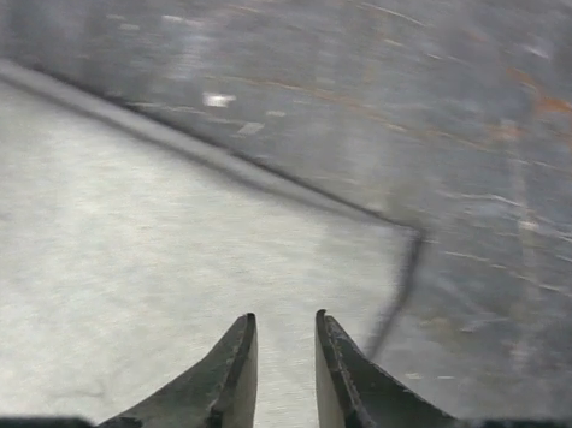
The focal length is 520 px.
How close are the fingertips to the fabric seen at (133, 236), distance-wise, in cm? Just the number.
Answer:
14
